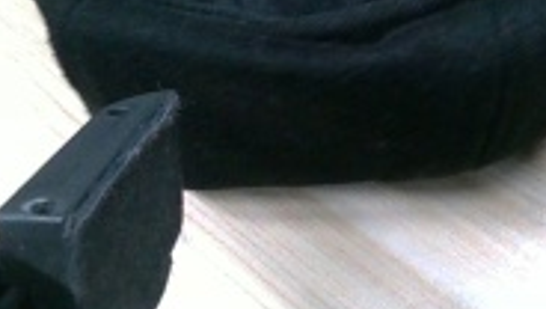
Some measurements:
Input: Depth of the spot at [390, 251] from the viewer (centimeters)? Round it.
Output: Its depth is about 16 cm.
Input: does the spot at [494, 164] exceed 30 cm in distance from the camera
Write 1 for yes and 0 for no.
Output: 0
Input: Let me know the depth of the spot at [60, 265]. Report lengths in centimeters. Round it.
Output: Depth: 7 cm.
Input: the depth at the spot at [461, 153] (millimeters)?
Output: 146 mm.
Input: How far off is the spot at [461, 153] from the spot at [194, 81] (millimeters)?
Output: 62 mm or so.
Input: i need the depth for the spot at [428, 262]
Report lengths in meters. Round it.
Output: Around 0.15 m.
